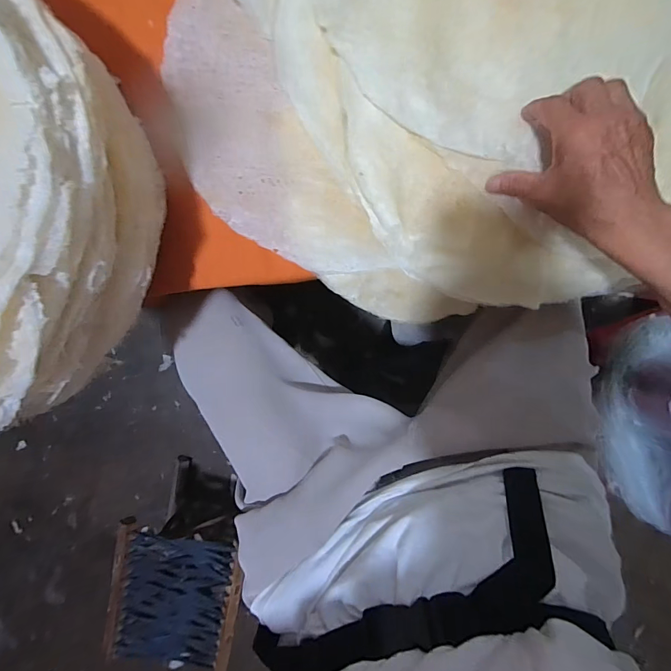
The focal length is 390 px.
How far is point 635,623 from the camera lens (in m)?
1.103

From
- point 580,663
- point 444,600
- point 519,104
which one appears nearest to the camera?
point 580,663

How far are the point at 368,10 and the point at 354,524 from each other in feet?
1.599

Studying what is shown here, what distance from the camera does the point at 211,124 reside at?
0.391 metres

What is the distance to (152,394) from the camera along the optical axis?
0.985 metres

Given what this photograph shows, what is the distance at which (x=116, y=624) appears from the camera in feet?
2.416

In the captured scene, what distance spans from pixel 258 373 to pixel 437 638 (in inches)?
12.19

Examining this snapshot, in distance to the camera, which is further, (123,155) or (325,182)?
(325,182)

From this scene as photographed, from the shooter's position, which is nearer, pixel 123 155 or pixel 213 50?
pixel 123 155

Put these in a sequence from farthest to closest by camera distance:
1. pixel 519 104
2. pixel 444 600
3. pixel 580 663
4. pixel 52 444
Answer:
pixel 52 444 > pixel 519 104 > pixel 444 600 > pixel 580 663

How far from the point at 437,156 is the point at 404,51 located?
9.4 cm

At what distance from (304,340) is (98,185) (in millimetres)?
725

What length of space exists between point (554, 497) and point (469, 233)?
0.930 feet

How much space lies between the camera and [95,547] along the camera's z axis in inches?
39.52

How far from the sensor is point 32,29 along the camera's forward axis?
26.4 cm

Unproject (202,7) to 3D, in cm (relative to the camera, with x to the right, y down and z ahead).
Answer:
(-12.8, -31.4, 37.2)

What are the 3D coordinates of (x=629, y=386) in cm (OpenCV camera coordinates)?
(51.6, 8.9, 69.6)

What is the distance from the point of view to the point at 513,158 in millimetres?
377

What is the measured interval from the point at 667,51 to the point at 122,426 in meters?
1.173

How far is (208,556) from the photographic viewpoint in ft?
2.457

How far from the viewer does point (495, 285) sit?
0.415 metres

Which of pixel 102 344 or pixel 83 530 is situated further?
pixel 83 530

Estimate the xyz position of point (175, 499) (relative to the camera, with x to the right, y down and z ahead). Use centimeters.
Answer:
(-40.9, 41.7, 98.4)
